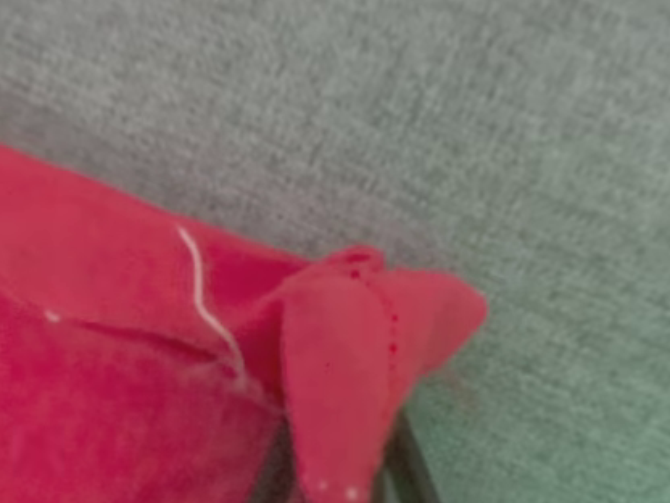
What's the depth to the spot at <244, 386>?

8.8 cm.

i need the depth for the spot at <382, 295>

It's 8.4 cm away.

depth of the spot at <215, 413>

8.8 cm, roughly.

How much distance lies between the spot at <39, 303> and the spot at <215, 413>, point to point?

Straight line: 2.4 cm.

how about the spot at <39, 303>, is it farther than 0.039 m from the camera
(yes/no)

Yes

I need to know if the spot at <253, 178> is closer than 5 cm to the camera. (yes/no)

No

